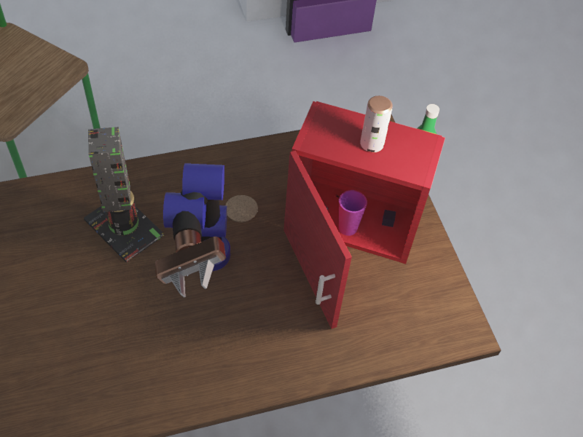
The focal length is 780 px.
<question>What's the distance from my viewpoint to the box seen at (109, 168) (feet)? Just the number.</question>
<answer>5.6</answer>
<question>Compute the norm of the vector from the coaster seen at (241, 208) to the box seen at (109, 168). Use feet. Just the number.</question>
<answer>1.4</answer>
<question>Could you figure out which of the can seen at (376, 123) and the block seen at (388, 218) is farther away?</question>
<answer>block</answer>
<question>In terms of depth, which comes first from the camera: the coaster seen at (241, 208) or pixel (526, 392)?</question>
<answer>coaster seen at (241, 208)</answer>
<question>Camera-wise, pixel (359, 118) or pixel (187, 236), which is closer?</question>
<answer>pixel (187, 236)</answer>
